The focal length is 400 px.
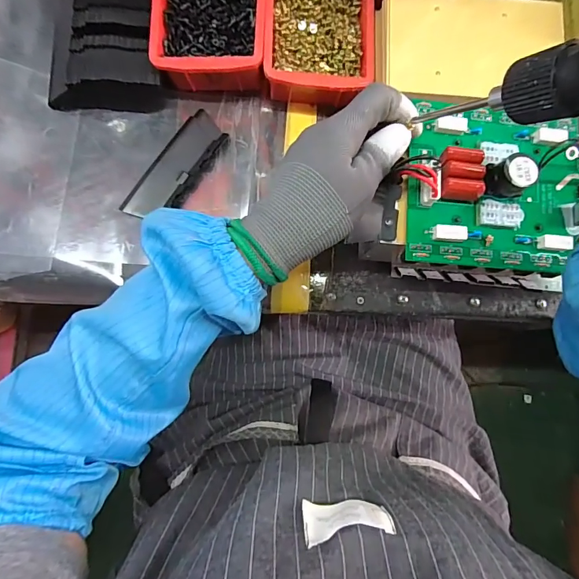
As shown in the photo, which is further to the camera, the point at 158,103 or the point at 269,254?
the point at 158,103

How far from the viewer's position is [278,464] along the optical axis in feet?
0.943

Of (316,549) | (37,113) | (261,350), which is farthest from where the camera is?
(261,350)

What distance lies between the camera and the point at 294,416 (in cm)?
42.7

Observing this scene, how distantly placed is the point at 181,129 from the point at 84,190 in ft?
0.351

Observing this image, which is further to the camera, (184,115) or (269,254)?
(184,115)

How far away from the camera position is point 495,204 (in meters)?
0.277

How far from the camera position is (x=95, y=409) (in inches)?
9.99

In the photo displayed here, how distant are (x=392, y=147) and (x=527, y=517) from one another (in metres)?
1.246

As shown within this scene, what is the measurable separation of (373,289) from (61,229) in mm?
293

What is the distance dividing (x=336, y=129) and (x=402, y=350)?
13.63 inches

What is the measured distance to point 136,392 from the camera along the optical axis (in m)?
0.270

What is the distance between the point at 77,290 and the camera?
367 mm

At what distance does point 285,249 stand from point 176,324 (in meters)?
0.080

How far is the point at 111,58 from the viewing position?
0.344 metres

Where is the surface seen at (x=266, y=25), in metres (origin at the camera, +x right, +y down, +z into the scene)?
(-0.019, -0.226, 0.322)

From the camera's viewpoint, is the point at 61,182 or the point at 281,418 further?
the point at 281,418

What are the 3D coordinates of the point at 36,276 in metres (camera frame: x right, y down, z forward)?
(-0.224, -0.014, 0.365)

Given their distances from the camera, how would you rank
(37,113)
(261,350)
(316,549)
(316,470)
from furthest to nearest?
(261,350) → (37,113) → (316,470) → (316,549)

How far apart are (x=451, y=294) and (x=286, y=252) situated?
20.9cm

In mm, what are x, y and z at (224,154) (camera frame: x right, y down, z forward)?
(-62, -132, 378)

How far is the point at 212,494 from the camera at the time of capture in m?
0.323

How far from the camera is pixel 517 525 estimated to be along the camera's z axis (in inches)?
43.34
